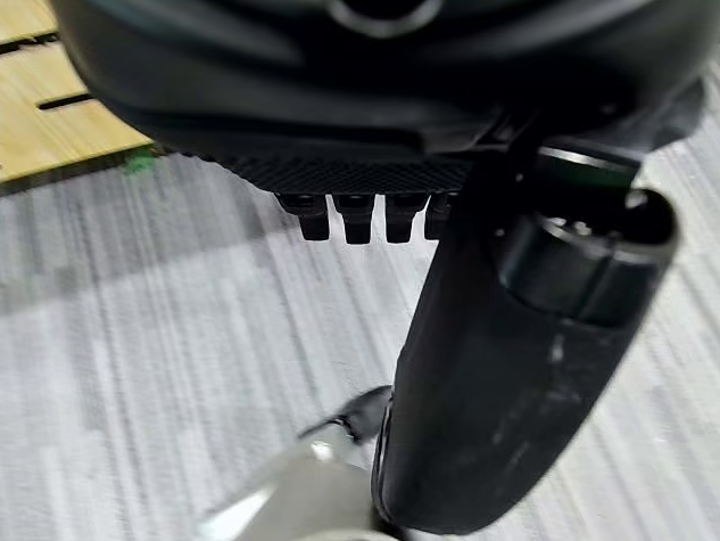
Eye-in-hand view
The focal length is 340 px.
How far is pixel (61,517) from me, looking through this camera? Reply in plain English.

Depth: 529 mm.

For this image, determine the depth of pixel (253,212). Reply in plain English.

Roughly 689 mm.

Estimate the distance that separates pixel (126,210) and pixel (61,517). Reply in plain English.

513 mm or so.

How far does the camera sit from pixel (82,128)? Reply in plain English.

Approximately 551 mm.

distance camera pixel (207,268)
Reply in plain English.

Around 652 mm.

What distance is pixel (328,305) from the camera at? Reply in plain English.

Estimated at 640 mm.

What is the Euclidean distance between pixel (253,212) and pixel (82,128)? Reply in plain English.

Just about 273 mm.

